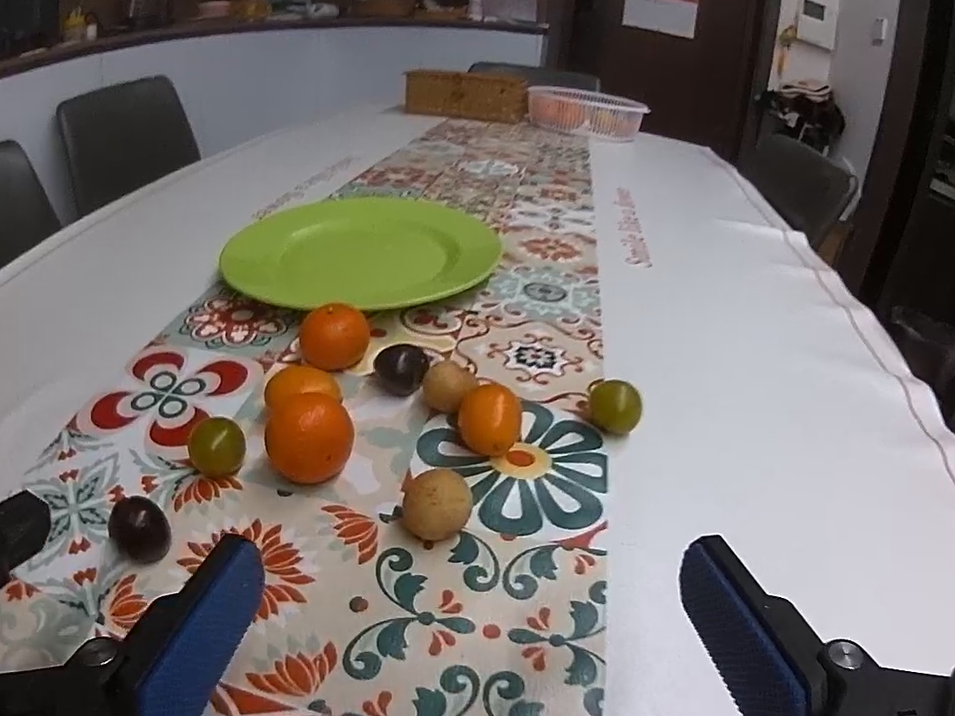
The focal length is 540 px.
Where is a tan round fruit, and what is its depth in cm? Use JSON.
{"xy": [435, 503], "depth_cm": 20.4}
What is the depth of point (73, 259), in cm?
42.2
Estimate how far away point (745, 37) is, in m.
1.869
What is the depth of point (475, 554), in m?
0.210
